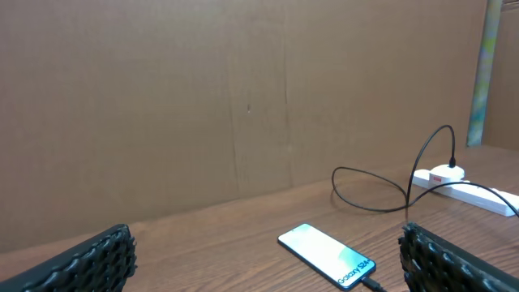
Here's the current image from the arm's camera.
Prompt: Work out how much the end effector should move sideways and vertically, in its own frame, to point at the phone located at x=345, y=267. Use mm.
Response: Right by 128 mm, down by 264 mm

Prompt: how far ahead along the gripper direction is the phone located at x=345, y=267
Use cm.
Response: Around 20.3 cm

